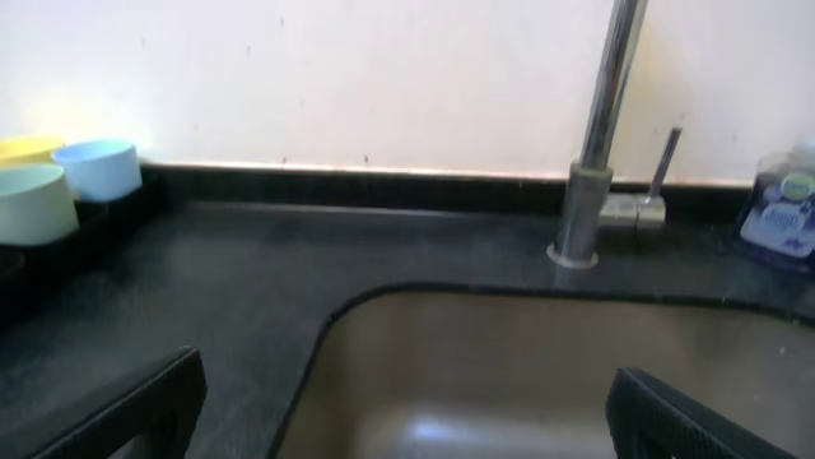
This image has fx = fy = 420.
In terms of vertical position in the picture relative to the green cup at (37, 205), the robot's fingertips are further down.
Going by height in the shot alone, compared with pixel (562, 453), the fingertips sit higher.
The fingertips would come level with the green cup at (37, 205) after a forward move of 265 millimetres.
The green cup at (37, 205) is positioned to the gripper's left.
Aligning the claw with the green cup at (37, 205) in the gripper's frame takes 337 millimetres left and 79 millimetres down.
